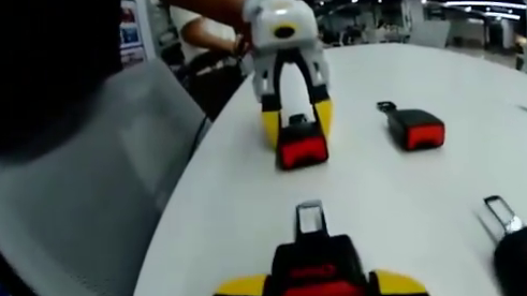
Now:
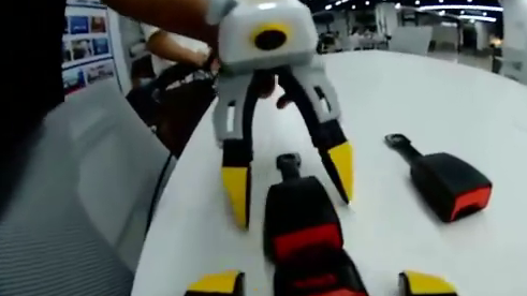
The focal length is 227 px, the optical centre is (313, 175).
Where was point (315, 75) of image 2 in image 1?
[315, 55]
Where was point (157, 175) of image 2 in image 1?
[193, 135]
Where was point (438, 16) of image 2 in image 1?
[464, 12]
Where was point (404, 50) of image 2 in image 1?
[422, 44]
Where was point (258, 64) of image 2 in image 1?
[279, 47]
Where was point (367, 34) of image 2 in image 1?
[393, 28]
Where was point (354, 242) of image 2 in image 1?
[335, 160]
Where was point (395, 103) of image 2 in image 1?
[396, 83]
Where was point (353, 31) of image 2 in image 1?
[379, 25]
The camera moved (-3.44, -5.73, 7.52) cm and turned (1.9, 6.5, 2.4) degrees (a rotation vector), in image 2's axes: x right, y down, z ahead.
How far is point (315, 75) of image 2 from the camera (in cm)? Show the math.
In image 1: (315, 55)
Lens distortion: too large to triangulate
Depth ≈ 18.0 cm
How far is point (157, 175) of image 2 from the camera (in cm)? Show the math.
In image 1: (193, 135)
Lens distortion: too large to triangulate
Depth ≈ 28.3 cm
